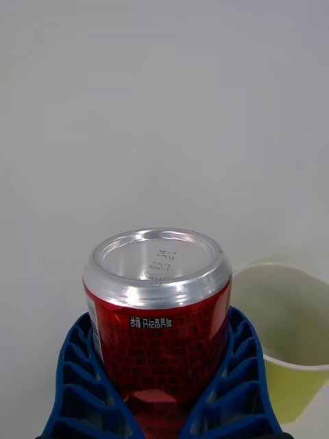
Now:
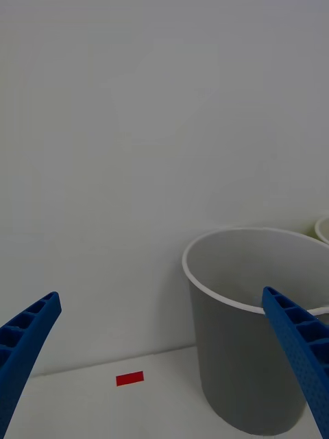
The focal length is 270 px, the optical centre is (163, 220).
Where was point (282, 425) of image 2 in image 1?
out of view
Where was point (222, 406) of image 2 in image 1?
out of view
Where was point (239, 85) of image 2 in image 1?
[122, 195]
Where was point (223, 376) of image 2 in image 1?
out of view
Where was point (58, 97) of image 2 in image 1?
out of view
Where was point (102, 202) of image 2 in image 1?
out of view
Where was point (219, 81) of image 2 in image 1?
[97, 197]
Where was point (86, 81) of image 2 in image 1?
out of view
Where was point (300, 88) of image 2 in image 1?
[189, 182]
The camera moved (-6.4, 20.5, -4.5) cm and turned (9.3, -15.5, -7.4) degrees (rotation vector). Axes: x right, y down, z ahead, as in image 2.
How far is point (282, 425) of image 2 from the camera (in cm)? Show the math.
Match in image 1: out of view, so can't triangulate
Depth ≈ 35.8 cm
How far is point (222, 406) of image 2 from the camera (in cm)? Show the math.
Match in image 1: out of view, so can't triangulate
Depth ≈ 37.5 cm
